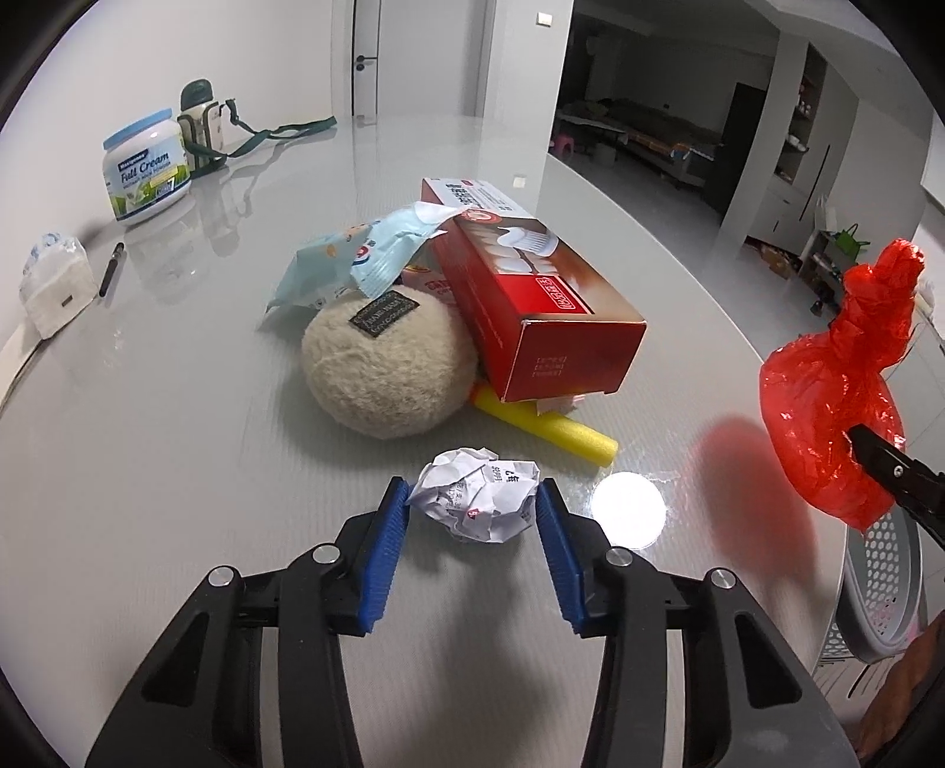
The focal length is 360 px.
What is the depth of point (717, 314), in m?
0.245
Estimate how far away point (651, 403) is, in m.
0.177
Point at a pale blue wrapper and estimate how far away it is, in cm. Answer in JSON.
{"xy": [360, 256], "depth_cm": 13.3}
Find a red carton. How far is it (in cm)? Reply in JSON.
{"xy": [531, 283], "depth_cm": 12.5}
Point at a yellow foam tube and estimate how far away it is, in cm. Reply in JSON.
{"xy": [566, 434], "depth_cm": 14.7}
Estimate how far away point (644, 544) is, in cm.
12.9
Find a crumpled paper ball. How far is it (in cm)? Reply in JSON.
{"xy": [480, 493], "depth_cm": 11.2}
